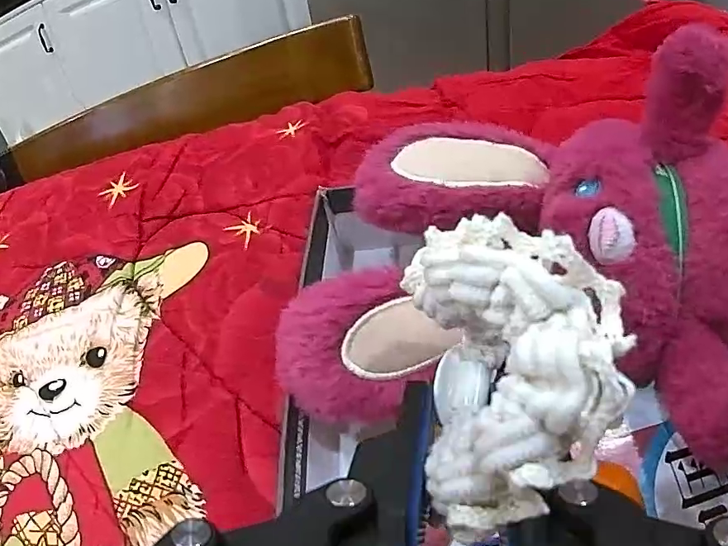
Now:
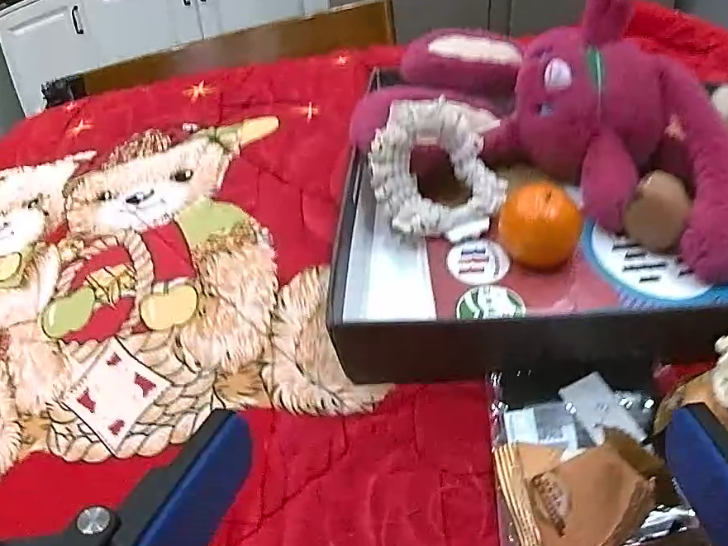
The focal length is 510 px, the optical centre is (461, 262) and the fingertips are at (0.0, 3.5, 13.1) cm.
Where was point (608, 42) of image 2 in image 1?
[690, 157]
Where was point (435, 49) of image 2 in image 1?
[407, 166]
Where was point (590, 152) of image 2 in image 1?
[666, 361]
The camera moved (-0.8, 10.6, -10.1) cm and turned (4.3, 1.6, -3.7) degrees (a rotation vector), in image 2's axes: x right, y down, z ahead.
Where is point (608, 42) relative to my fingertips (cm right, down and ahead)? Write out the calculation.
Match in image 1: (690, 157)
Lens distortion: too large to triangulate
Depth by eye ≈ 26.2 cm
Right of the camera ≈ 8.4 cm
Down from the camera ≈ -12.5 cm
From the fingertips = (right, down, depth) - fingertips = (8.4, -12.5, 26.2) - (0.0, 3.5, 13.1) = (8.4, -16.0, 13.1) cm
Would the fingertips close on that exact spot? no
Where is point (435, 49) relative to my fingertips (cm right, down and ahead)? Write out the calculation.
Match in image 1: (407, 166)
Lens distortion: too large to triangulate
Depth by eye ≈ 29.0 cm
Right of the camera ≈ -1.5 cm
Down from the camera ≈ -13.0 cm
From the fingertips = (right, down, depth) - fingertips = (-1.5, -13.0, 29.0) - (0.0, 3.5, 13.1) = (-1.5, -16.5, 15.9) cm
Would the fingertips close on that exact spot? no
